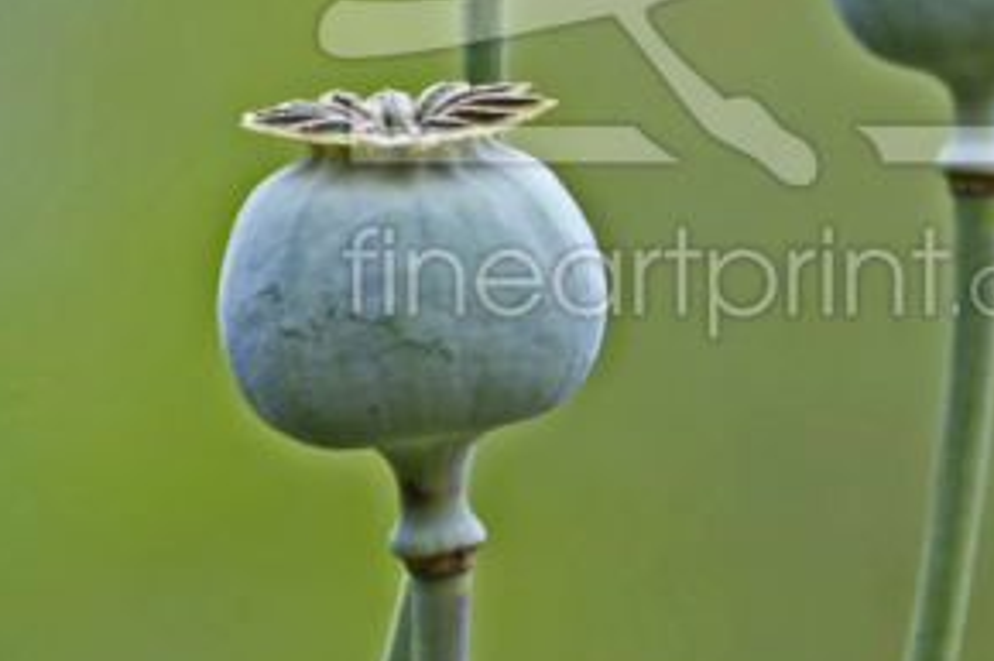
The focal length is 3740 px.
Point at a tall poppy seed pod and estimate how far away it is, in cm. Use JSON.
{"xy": [409, 292], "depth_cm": 36.5}
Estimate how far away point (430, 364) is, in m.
0.367
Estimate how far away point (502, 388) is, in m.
0.370
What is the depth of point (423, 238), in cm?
36.5
